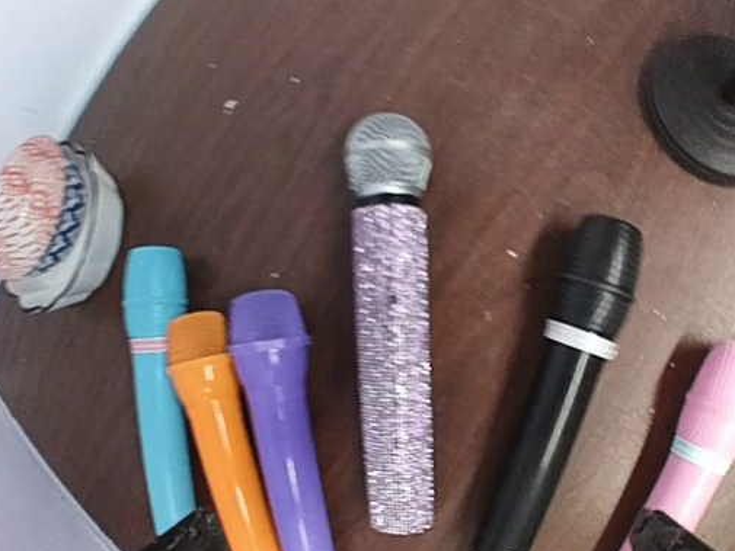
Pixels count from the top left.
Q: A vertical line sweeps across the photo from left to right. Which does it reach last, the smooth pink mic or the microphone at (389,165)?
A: The smooth pink mic
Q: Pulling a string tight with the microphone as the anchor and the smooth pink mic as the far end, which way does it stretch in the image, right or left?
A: Right
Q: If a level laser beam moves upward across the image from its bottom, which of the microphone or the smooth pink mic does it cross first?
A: The smooth pink mic
